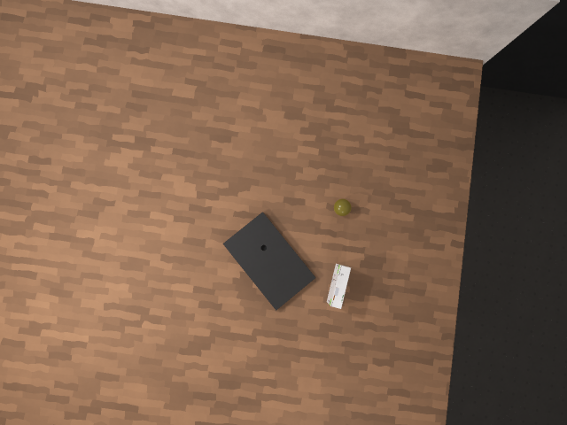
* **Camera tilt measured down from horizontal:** 86 degrees
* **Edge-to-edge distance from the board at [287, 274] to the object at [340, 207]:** 123 mm
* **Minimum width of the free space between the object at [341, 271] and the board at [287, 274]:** 37 mm
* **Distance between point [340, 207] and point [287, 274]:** 186 mm
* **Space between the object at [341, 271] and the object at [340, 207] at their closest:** 105 mm
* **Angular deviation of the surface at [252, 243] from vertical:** 90 degrees
